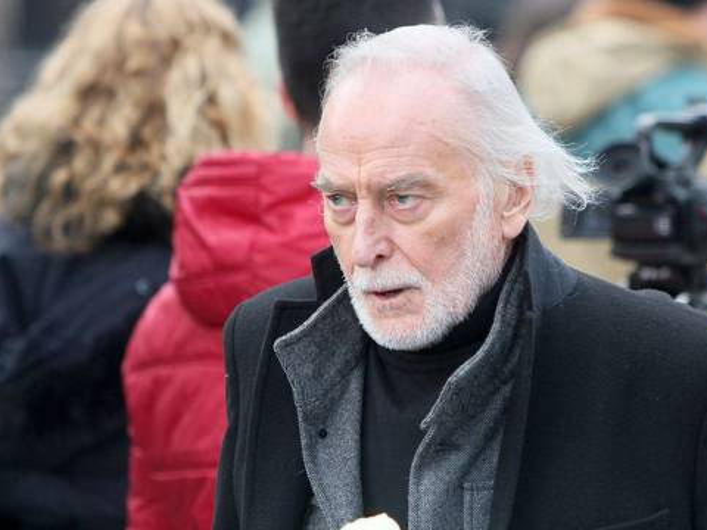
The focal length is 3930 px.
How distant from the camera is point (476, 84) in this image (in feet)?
18.0

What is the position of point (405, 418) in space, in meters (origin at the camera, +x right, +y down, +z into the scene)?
(0.08, 0.22, 5.65)

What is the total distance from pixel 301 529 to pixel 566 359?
1.67 ft

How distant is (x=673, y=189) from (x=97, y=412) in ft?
5.21

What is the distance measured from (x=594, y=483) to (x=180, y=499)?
2.32 meters

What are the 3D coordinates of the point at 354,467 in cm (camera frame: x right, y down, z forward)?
(0, 29, 568)

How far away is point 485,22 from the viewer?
68.8 feet

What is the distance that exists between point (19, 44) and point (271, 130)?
56.5 feet

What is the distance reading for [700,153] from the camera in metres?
7.62

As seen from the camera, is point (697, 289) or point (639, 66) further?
point (639, 66)

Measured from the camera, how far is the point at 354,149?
5.47 meters

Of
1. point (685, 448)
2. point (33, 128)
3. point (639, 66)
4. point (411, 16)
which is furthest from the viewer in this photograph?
point (639, 66)

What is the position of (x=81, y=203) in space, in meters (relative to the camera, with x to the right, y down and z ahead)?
(-0.57, -0.13, 8.22)

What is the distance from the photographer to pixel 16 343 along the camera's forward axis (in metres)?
8.28

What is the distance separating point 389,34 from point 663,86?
14.7 feet

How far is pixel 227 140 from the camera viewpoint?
8384 mm

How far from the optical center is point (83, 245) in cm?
826

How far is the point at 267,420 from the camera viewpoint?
5911mm

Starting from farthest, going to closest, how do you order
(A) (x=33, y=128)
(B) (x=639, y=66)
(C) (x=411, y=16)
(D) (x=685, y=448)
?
1. (B) (x=639, y=66)
2. (A) (x=33, y=128)
3. (C) (x=411, y=16)
4. (D) (x=685, y=448)

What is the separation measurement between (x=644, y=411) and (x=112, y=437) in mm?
3142

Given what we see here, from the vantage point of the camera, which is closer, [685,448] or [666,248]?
[685,448]

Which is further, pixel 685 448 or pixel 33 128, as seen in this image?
pixel 33 128

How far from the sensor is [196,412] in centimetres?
760
